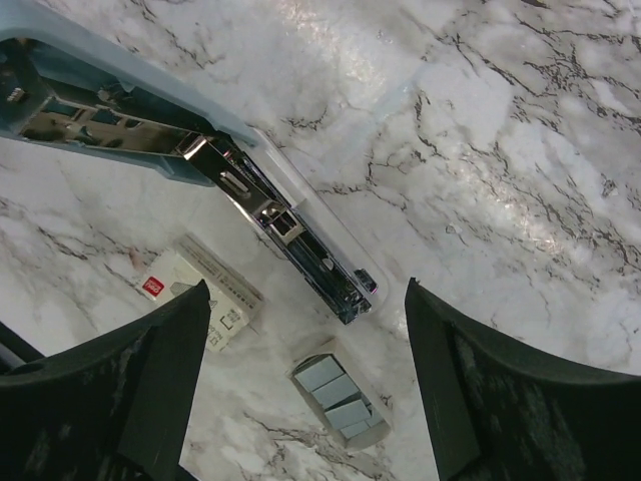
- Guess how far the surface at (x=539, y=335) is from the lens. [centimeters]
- The depth is 19.3cm.
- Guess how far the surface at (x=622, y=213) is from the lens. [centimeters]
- The depth is 17.4cm.
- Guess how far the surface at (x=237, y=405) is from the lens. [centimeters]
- The depth is 22.4cm.
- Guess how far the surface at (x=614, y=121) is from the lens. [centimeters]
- The depth is 16.5cm.
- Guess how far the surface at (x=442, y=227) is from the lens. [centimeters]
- The depth is 18.5cm.
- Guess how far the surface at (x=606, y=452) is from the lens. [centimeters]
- The depth is 4.8cm.
